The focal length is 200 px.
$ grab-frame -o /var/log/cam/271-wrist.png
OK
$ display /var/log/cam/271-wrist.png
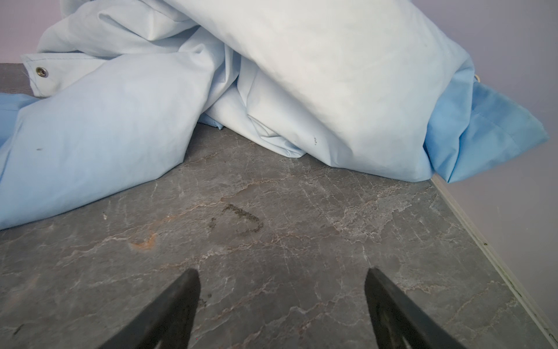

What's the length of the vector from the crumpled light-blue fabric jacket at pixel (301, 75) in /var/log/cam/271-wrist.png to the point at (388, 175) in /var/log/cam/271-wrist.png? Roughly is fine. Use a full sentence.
The distance from the crumpled light-blue fabric jacket at pixel (301, 75) in /var/log/cam/271-wrist.png to the point at (388, 175) in /var/log/cam/271-wrist.png is 0.15 metres.

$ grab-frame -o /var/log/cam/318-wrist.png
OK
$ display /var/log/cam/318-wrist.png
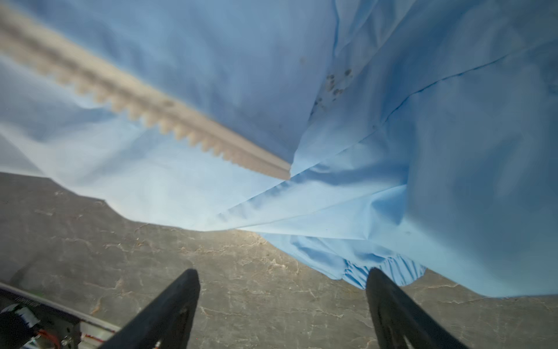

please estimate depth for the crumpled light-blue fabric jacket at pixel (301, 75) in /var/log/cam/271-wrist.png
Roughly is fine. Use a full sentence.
From the lens, the crumpled light-blue fabric jacket at pixel (301, 75) in /var/log/cam/271-wrist.png is about 0.14 metres away.

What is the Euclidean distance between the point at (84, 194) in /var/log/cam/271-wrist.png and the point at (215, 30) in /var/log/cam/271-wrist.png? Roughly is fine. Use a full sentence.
The actual distance between the point at (84, 194) in /var/log/cam/271-wrist.png and the point at (215, 30) in /var/log/cam/271-wrist.png is close to 0.17 metres.

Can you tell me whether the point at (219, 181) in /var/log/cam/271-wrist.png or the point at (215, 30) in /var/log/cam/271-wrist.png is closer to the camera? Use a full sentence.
Between the point at (219, 181) in /var/log/cam/271-wrist.png and the point at (215, 30) in /var/log/cam/271-wrist.png, the lens is nearest to the point at (215, 30) in /var/log/cam/271-wrist.png.

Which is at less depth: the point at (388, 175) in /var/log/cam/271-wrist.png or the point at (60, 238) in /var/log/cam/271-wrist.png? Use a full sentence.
Between the point at (388, 175) in /var/log/cam/271-wrist.png and the point at (60, 238) in /var/log/cam/271-wrist.png, the one closer to the camera is the point at (60, 238) in /var/log/cam/271-wrist.png.

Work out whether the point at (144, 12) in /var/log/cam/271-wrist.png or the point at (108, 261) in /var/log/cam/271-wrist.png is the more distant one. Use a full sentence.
Of the point at (144, 12) in /var/log/cam/271-wrist.png and the point at (108, 261) in /var/log/cam/271-wrist.png, the one with the larger depth is the point at (144, 12) in /var/log/cam/271-wrist.png.

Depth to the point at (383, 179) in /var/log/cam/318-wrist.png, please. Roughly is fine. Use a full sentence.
The point at (383, 179) in /var/log/cam/318-wrist.png has a depth from the camera of 0.14 metres.

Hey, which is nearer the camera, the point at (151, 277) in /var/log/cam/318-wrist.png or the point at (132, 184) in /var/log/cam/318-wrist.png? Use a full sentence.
For the point at (151, 277) in /var/log/cam/318-wrist.png versus the point at (132, 184) in /var/log/cam/318-wrist.png, closer to the camera is the point at (132, 184) in /var/log/cam/318-wrist.png.

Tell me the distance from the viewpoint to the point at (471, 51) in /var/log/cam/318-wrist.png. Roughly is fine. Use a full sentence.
The point at (471, 51) in /var/log/cam/318-wrist.png lies at roughly 0.12 metres from the camera.

